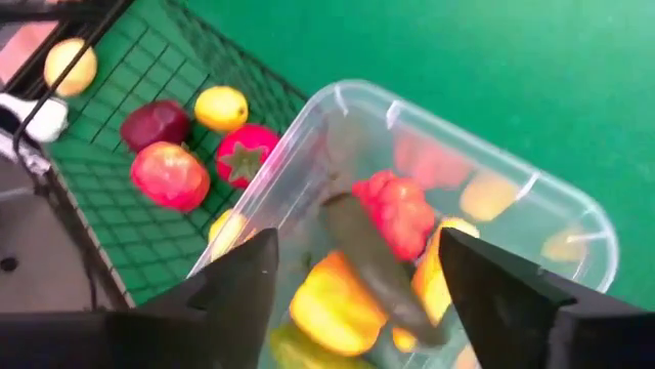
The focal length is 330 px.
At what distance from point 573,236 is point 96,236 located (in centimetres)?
49.7

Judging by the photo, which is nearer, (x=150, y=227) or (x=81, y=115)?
(x=150, y=227)

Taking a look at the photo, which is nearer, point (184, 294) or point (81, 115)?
point (184, 294)

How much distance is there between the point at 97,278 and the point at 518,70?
21.35 inches

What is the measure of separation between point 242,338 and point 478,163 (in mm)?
147

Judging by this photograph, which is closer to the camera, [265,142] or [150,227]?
[265,142]

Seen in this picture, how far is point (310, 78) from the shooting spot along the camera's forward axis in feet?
1.313

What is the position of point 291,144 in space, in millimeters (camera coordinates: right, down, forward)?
(-24, -24, 193)

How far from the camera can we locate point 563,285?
0.067 meters

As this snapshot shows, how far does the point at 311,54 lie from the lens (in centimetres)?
40.8

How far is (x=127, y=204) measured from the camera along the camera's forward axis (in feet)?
1.429

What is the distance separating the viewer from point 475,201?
199mm

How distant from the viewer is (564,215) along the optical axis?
0.160 m

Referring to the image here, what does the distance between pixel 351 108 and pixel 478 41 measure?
0.236 metres

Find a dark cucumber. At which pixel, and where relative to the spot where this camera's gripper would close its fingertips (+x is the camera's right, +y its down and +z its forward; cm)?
[369,260], offset (1.2, 2.9, 9.8)

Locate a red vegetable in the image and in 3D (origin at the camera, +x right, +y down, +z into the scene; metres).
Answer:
(398, 209), at (0.044, 0.017, 0.226)

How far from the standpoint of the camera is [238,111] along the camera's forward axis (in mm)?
354

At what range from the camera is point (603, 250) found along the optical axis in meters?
0.151

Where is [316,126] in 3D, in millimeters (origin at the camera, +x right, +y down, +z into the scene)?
(-10, -35, 199)
